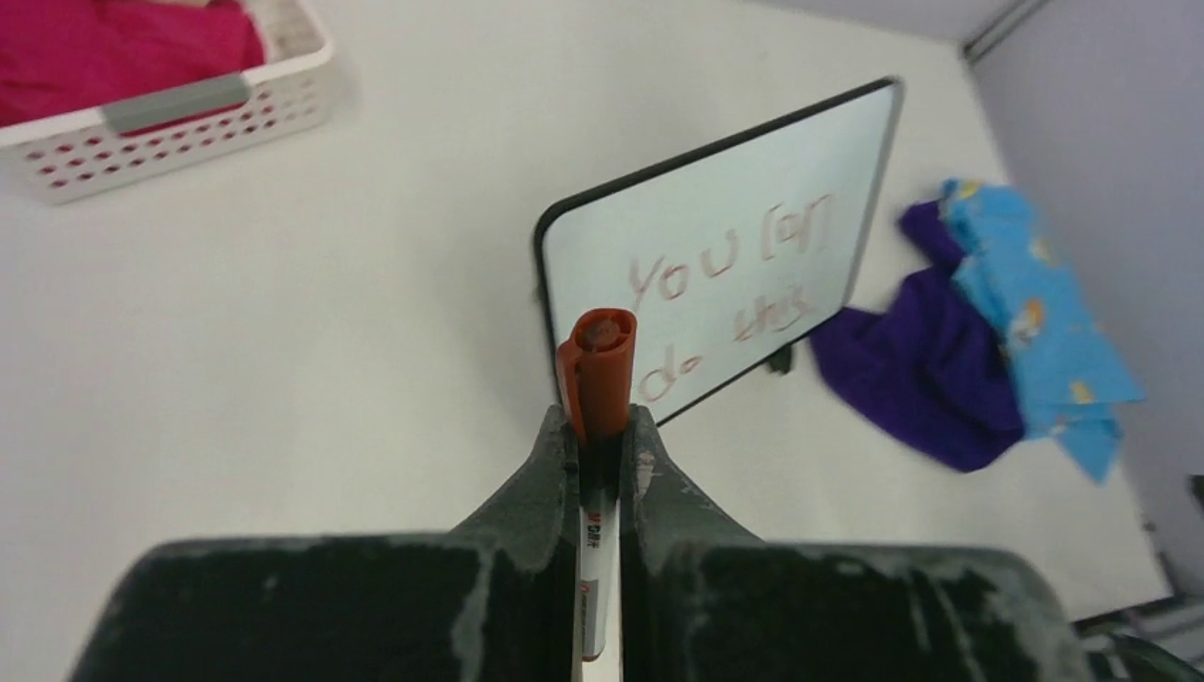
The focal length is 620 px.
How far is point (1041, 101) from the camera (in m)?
0.777
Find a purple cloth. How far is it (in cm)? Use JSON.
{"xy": [909, 361], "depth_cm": 56.6}
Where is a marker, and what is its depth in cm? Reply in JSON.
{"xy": [595, 355], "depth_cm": 10.9}
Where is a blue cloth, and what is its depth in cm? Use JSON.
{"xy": [1014, 277], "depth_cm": 63.1}
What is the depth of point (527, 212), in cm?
51.6
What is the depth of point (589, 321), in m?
0.112
